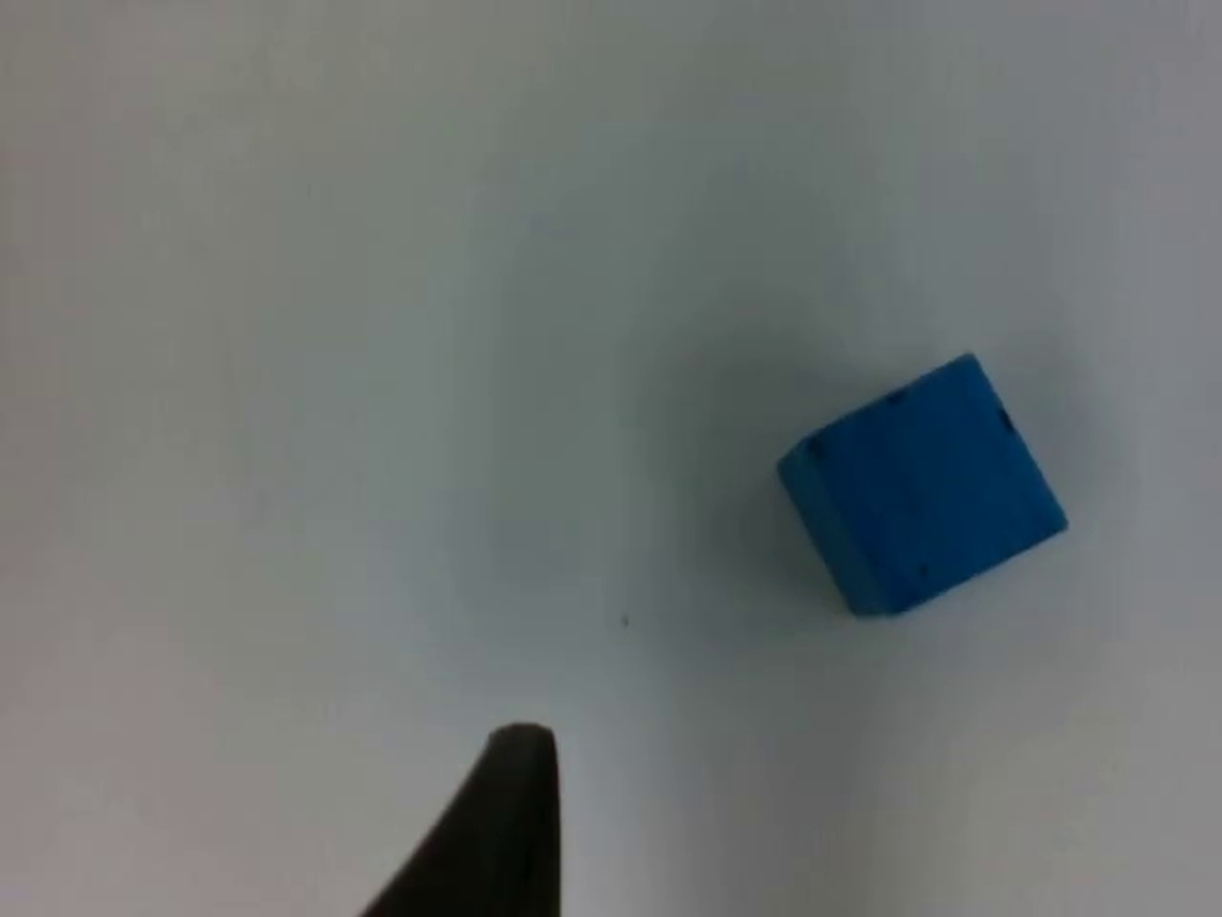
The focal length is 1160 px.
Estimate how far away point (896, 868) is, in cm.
32.5
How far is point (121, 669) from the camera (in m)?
0.338
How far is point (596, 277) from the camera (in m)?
0.348
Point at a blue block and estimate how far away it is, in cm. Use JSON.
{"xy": [921, 482], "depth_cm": 29.1}
